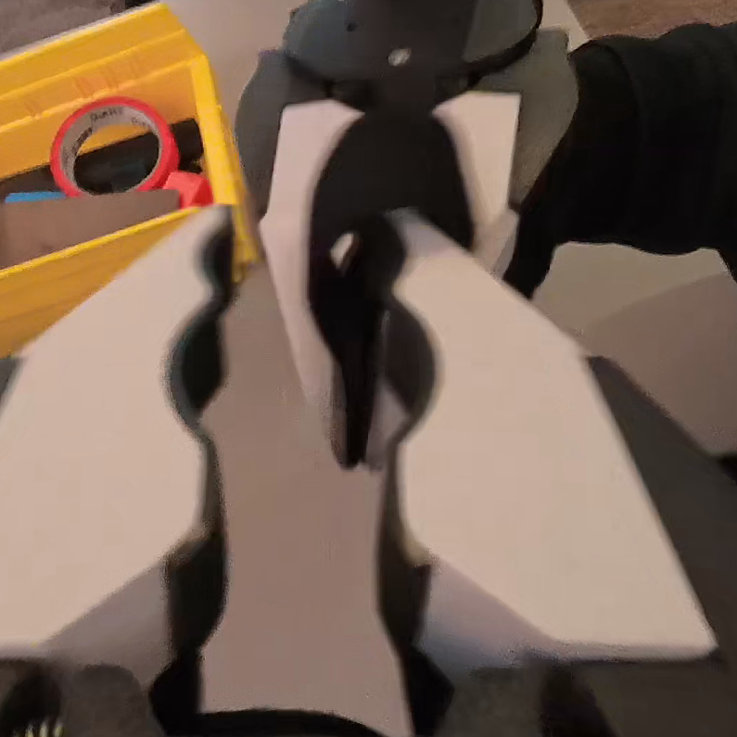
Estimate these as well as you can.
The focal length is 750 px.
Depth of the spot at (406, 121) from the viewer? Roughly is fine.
13 centimetres
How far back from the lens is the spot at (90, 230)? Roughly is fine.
51 centimetres
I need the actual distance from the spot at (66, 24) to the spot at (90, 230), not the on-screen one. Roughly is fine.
172 centimetres
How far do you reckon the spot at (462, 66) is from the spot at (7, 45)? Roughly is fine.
212 centimetres
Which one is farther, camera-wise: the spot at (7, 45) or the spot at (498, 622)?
The spot at (7, 45)
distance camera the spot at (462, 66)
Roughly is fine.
19 centimetres
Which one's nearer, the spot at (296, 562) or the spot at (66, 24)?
The spot at (296, 562)
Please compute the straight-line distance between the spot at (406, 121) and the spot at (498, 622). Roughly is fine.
9 centimetres
